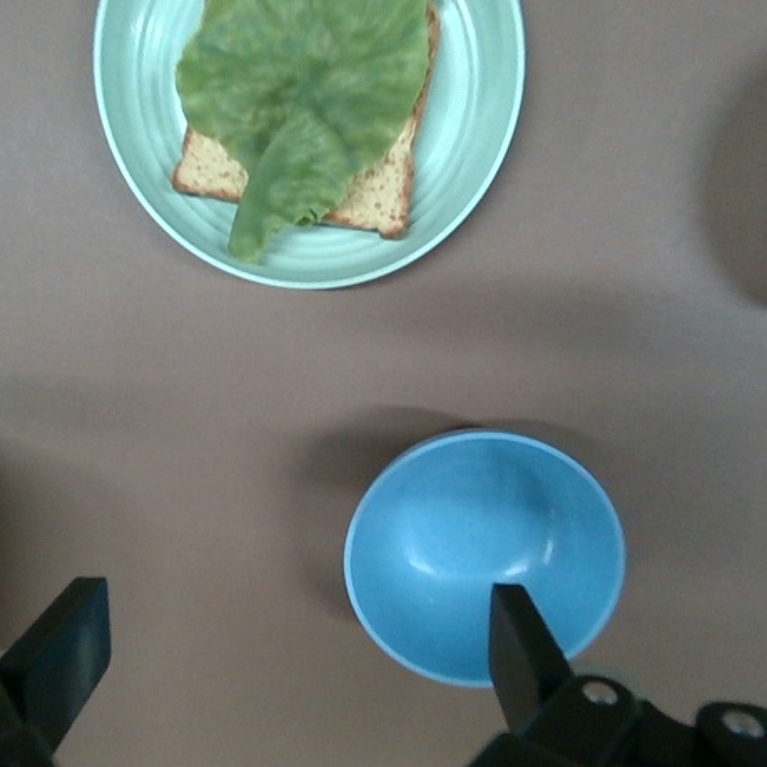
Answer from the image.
range to the blue bowl seen at [478, 508] from gripper tips - 215mm
